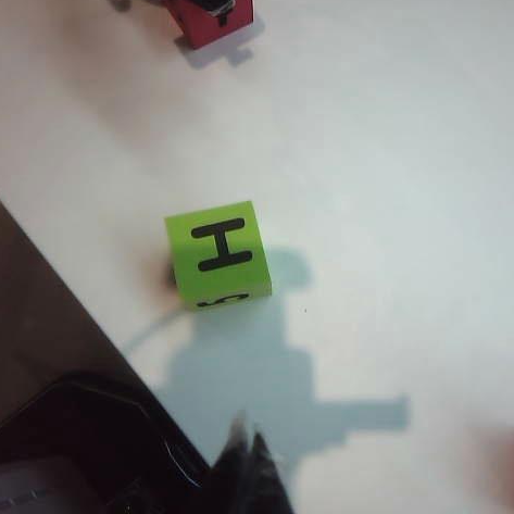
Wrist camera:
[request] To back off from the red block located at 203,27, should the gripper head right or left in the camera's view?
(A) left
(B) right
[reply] (B) right
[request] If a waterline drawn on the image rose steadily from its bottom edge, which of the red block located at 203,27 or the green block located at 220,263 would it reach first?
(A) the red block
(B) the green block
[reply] (B) the green block
